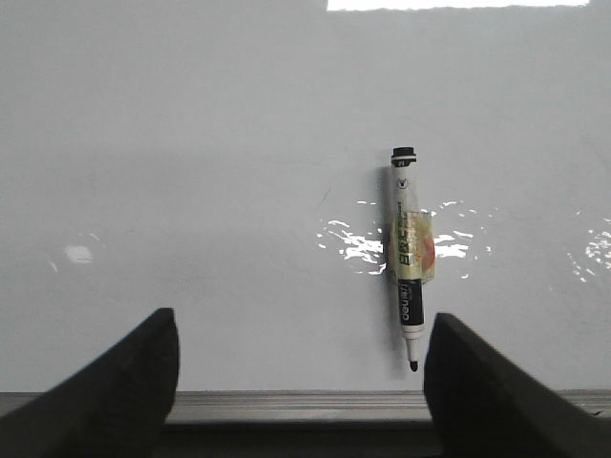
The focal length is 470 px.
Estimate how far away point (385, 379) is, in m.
0.310
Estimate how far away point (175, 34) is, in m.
0.308
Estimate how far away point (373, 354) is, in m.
0.309
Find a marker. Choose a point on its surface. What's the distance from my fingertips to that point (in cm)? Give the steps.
Where the fingertips would meet: at (304, 343), depth ≈ 11.6 cm
Marker: at (408, 257), depth ≈ 28.6 cm
Forward = object depth - fingertip depth = 28.6 - 11.6 = 17.0 cm
Right of the fingertips ≈ 6.2 cm
Down from the fingertips ≈ -0.4 cm
Straight-line distance = √(forward² + right² + down²) = √(17.0² + 6.2² + (-0.4)²) = 18.1 cm
